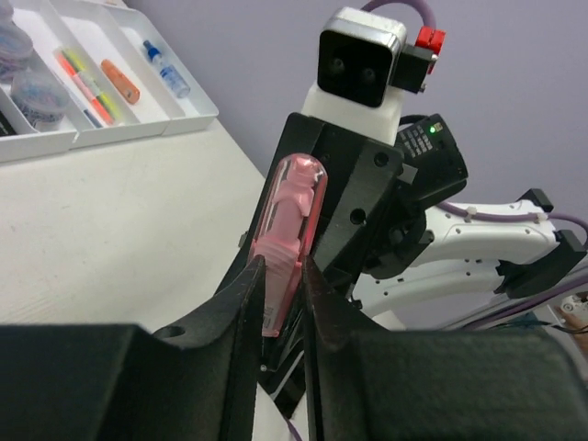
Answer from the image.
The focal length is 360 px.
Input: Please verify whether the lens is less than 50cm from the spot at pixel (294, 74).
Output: Nope
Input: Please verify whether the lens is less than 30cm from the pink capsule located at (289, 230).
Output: Yep
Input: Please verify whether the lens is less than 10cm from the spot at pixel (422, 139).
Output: Nope
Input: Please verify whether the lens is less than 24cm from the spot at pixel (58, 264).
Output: Nope
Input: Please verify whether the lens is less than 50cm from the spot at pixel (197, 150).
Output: Nope
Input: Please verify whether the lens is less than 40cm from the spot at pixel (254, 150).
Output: Nope
